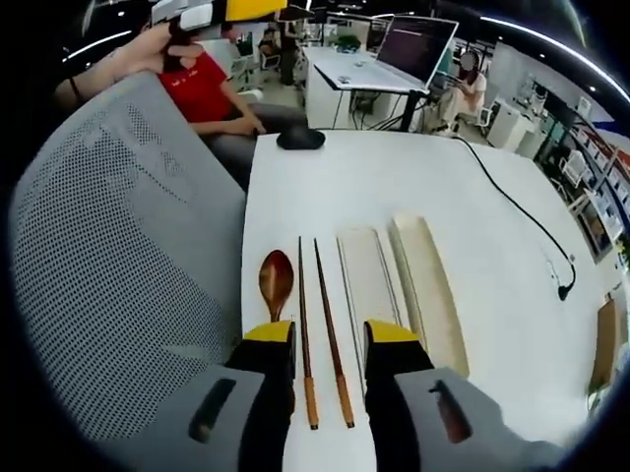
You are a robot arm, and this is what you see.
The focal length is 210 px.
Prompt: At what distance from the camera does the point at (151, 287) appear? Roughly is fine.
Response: Roughly 13 centimetres from the viewpoint.

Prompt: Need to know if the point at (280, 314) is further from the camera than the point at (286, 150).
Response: no

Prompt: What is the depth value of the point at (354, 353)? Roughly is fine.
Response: Somewhere near 19 centimetres.

